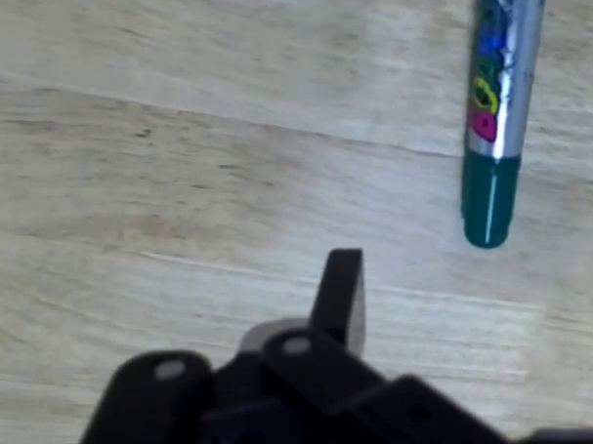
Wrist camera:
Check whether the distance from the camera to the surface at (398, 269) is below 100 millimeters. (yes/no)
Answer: no
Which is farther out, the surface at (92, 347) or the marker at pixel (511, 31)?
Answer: My answer is the surface at (92, 347).
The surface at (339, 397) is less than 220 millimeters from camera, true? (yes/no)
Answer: yes
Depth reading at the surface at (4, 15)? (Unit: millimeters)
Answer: 225 millimeters, roughly.
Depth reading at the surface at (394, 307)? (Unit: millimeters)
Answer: It's roughly 257 millimeters from the lens.
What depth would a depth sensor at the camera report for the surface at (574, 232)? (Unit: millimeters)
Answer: 239 millimeters or so.
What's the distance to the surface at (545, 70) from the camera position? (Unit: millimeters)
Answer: The depth is 216 millimeters.
